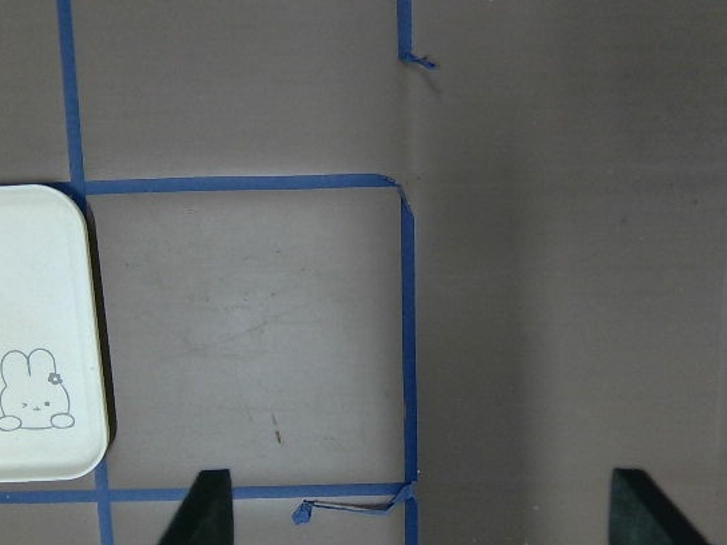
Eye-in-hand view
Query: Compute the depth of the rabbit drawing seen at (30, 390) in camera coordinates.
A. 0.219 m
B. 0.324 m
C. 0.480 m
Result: C
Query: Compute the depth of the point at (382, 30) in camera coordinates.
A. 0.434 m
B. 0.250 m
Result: A
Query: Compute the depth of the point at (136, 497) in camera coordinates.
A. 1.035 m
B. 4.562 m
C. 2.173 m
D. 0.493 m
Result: D
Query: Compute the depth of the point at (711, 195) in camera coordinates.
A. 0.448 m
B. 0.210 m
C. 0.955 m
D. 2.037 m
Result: A
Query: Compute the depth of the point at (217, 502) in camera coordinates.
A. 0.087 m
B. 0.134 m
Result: B
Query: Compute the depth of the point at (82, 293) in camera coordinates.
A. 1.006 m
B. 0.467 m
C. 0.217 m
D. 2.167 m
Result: B
